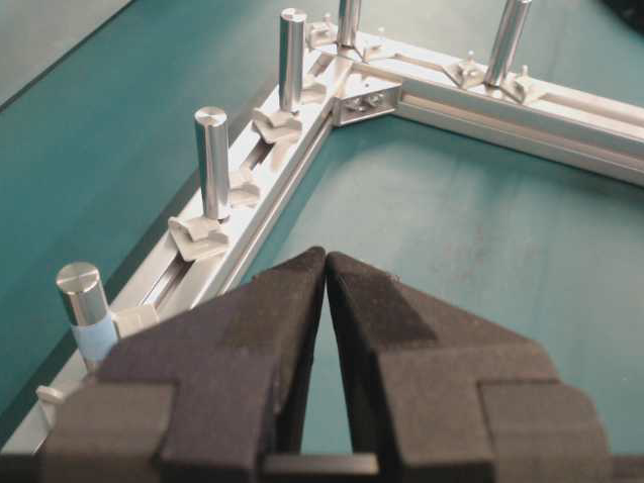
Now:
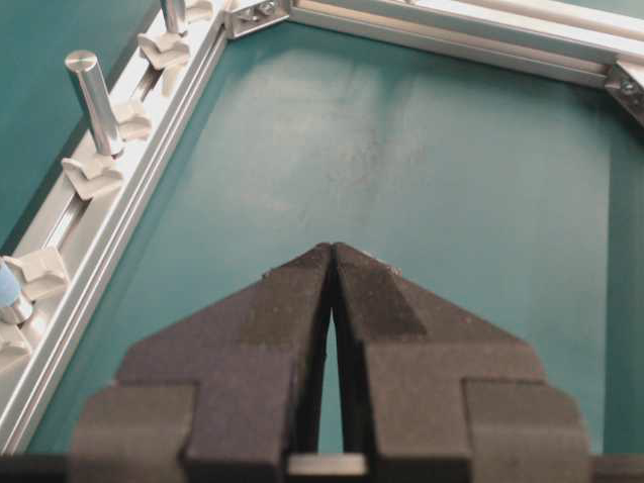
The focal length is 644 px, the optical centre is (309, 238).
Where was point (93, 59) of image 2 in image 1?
[221, 116]
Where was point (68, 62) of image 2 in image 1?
[198, 115]
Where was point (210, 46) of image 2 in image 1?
[318, 129]
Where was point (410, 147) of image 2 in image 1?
[518, 246]
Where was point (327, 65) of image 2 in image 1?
[430, 159]
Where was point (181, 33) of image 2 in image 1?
[294, 112]
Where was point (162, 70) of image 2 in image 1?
[273, 144]
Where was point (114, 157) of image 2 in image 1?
[221, 221]
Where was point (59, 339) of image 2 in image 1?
hidden
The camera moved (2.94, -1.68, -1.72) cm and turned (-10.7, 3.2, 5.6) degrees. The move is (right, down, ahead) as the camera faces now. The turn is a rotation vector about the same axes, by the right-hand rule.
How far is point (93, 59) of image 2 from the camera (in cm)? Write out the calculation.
In image 1: (221, 116)
Lens distortion: small
Without the rotation = (221, 116) rotated by (10.7, -3.2, -5.6) degrees = (160, -5)
Shift in x = 160 - 93 = 67 px
Pixels from centre = 160 - 309 = -149 px
Depth = (focal length × move right - pixels from centre × move ahead) / shift = (644 × 2.94 - (-149) × (-1.72)) / 67 = (1893.36 - 256.28) / 67 = 1637.08 / 67 = 24.4 cm
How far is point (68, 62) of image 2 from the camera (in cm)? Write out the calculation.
In image 1: (198, 115)
Lens distortion: small
Without the rotation = (198, 115) rotated by (10.7, -3.2, -5.6) degrees = (135, -4)
Shift in x = 135 - 68 = 67 px
Pixels from centre = 135 - 309 = -174 px
Depth = (focal length × move right - pixels from centre × move ahead) / shift = (644 × 2.94 - (-174) × (-1.72)) / 67 = (1893.36 - 299.28) / 67 = 1594.08 / 67 = 23.8 cm
